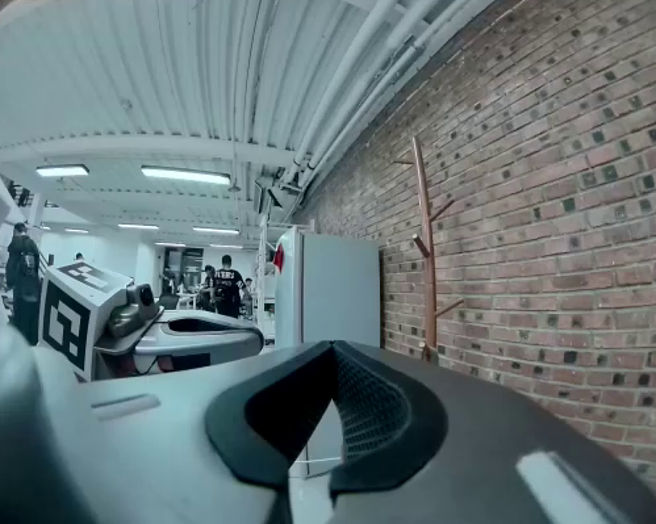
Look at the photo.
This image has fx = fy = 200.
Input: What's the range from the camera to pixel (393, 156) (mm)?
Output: 1158
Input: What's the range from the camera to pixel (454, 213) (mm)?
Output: 772
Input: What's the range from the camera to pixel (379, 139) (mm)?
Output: 1309
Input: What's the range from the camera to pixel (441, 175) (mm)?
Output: 829
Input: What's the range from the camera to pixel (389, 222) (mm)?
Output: 1206
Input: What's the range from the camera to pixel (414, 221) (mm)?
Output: 1006
